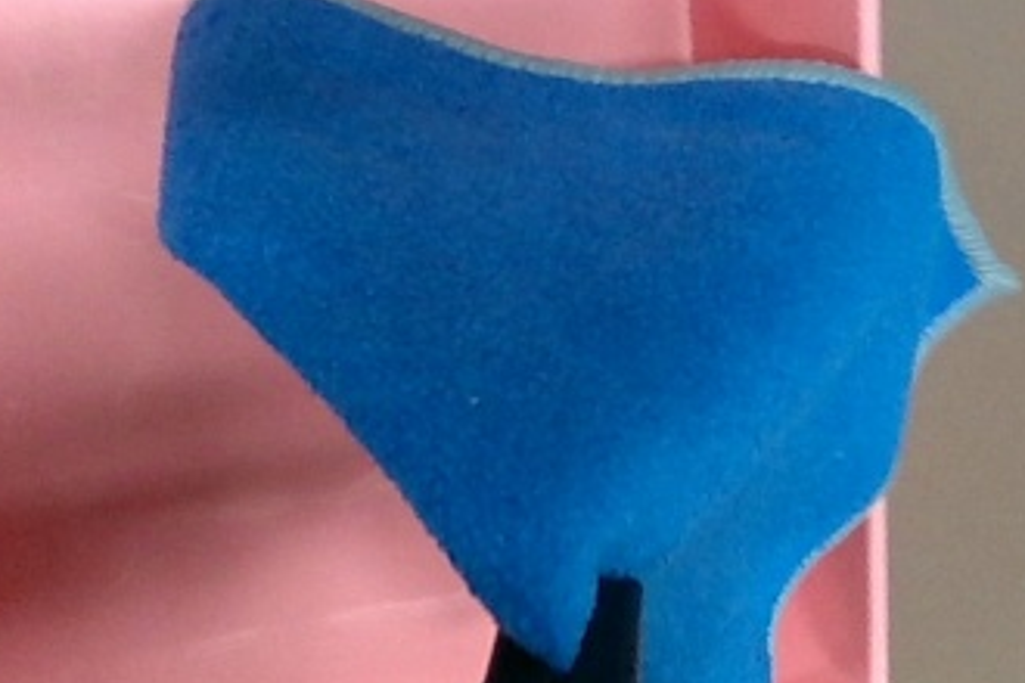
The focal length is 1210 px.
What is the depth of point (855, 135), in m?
0.204
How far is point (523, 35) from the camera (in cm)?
31.8
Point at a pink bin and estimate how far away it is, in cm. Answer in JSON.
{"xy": [17, 538], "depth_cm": 31.8}
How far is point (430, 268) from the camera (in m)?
0.182
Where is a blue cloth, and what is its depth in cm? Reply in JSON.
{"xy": [625, 312], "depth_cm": 17.3}
